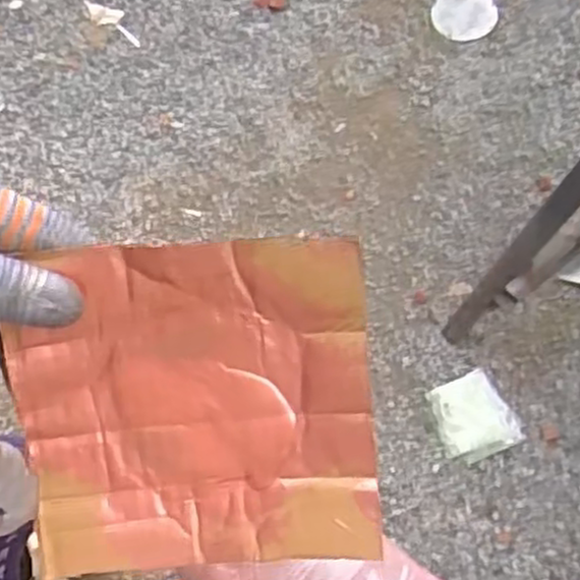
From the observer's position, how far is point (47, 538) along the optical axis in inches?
13.68

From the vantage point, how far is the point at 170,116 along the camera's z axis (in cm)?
136.1

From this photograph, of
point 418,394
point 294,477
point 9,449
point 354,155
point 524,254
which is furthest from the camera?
point 354,155

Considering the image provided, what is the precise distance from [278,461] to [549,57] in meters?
1.27

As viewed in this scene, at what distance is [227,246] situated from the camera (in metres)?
0.32

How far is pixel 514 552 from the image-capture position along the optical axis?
1.08m

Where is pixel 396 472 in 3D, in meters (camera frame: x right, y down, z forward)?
(0.152, 0.263, 1.120)

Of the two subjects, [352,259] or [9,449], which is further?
[9,449]

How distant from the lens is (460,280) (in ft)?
4.06

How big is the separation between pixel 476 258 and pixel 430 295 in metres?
0.10

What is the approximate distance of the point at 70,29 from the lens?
1.44 meters

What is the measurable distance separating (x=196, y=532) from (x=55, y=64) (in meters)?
1.24

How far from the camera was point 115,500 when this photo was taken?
1.151ft

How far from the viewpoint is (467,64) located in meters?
1.42

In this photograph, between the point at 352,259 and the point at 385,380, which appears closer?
the point at 352,259

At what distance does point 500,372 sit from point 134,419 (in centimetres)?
92.1

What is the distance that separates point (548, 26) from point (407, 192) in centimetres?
44.9

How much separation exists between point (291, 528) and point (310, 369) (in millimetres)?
74

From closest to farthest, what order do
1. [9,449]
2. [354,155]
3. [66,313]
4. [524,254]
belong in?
[66,313], [9,449], [524,254], [354,155]

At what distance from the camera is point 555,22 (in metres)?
1.45

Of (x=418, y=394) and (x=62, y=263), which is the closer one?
(x=62, y=263)

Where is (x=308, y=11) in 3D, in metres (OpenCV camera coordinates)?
(0.035, -0.524, 1.460)

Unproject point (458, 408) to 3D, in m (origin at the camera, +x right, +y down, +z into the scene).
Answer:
(0.247, 0.174, 1.152)
